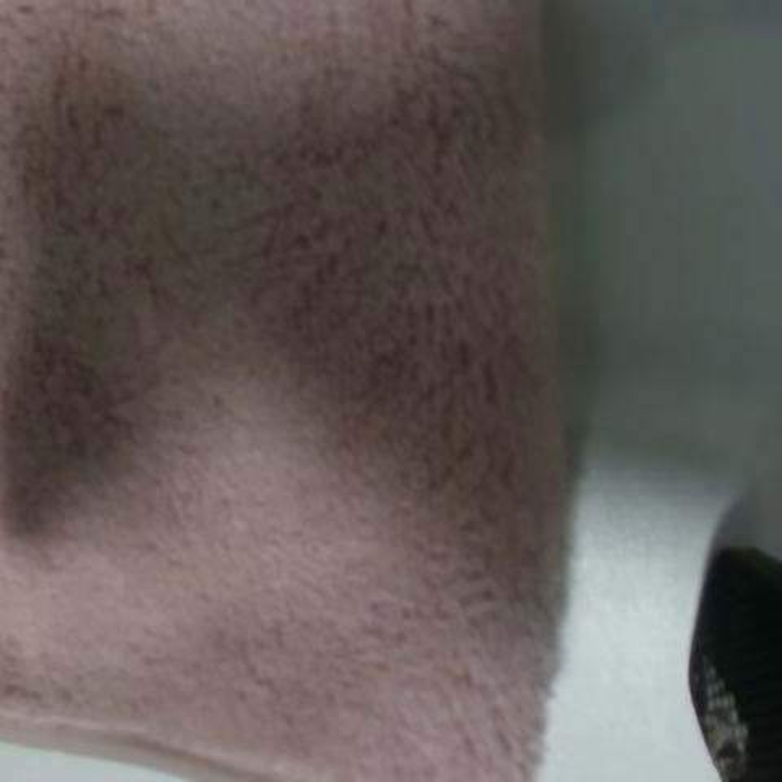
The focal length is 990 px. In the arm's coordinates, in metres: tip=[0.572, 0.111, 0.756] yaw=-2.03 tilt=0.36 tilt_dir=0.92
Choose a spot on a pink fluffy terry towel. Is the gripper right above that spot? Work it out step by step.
Pink fluffy terry towel: pixel (147, 305)
Spot straight below the gripper: (313, 608)
Gap right in the image ≈ -0.024 m
Gap up in the image ≈ 0.039 m
Image right, in the arm's axes = (cos(yaw), sin(yaw)) = (cos(-2.03), sin(-2.03)) = (-0.443, -0.896)
Image up, in the arm's axes = (-sin(yaw), cos(yaw)) = (0.896, -0.443)
Move = gap right × image right + gap up × image up = -0.024 × (-0.443, -0.896) + 0.039 × (0.896, -0.443) = (0.046, 0.004) m
New position = tip + move = (0.572, 0.111) + (0.046, 0.004) = (0.618, 0.115) m
Length of the move = √(0.046² + 0.004²) = 0.046 m
Lined up (within 0.02 m)? 0.046 ≥ 0.02, so no
